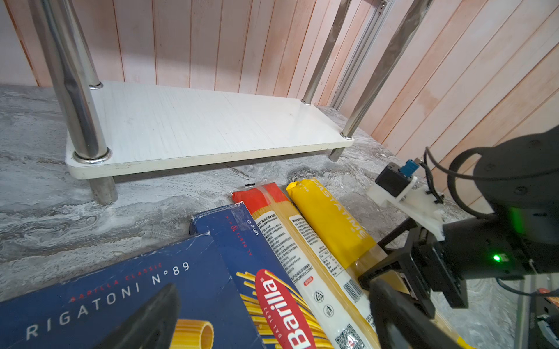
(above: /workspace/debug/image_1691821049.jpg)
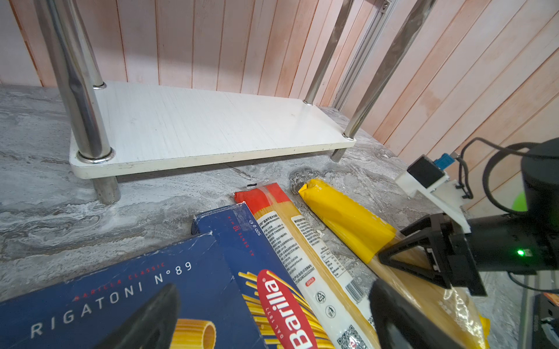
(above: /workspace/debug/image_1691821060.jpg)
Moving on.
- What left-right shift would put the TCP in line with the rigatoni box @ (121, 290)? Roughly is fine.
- left by 104 mm
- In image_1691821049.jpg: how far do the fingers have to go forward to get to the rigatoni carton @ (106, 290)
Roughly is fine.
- about 26 mm
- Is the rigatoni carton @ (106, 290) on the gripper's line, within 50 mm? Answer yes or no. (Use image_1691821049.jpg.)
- no
